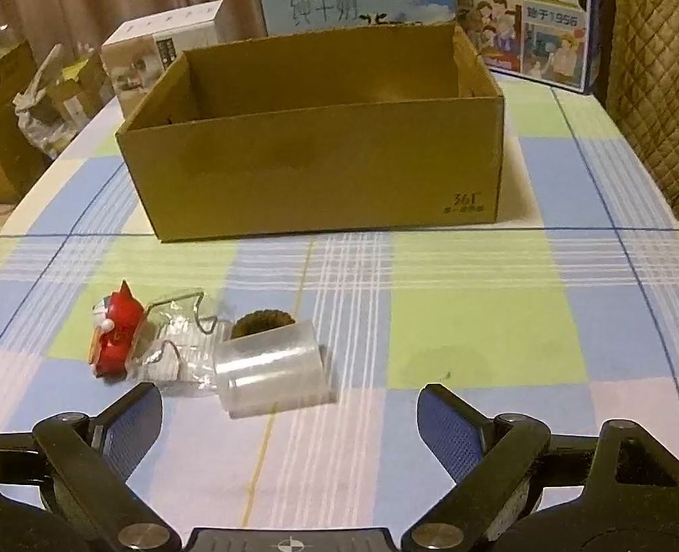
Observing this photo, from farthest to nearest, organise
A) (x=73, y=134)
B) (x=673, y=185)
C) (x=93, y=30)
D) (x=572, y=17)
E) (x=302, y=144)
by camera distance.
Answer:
(x=93, y=30), (x=73, y=134), (x=673, y=185), (x=572, y=17), (x=302, y=144)

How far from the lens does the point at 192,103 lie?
56.0 centimetres

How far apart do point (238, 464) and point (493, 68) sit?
2.170 ft

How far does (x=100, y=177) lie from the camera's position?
0.593 meters

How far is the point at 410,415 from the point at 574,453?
24.2 centimetres

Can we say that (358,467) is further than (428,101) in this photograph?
No

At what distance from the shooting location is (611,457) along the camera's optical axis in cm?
7.4

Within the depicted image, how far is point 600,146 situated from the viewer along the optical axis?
1.756 feet

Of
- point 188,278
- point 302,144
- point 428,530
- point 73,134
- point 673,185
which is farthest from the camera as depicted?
point 73,134

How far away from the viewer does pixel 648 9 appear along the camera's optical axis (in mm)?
607

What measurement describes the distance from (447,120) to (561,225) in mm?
160

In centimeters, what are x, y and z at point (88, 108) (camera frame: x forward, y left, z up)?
(111.0, 63.0, 43.0)

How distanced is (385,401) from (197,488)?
0.136 meters

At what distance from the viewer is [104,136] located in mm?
680

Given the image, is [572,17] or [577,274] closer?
[577,274]

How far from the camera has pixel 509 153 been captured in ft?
1.764

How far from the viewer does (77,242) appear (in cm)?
50.0

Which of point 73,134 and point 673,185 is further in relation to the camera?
point 73,134

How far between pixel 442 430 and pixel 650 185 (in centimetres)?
50.2

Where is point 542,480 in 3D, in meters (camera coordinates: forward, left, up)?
(0.086, -0.040, -0.039)

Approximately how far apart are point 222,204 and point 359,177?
12.7 centimetres

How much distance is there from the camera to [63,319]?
16.25 inches

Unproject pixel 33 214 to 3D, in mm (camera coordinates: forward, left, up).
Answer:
(553, 389, 79)
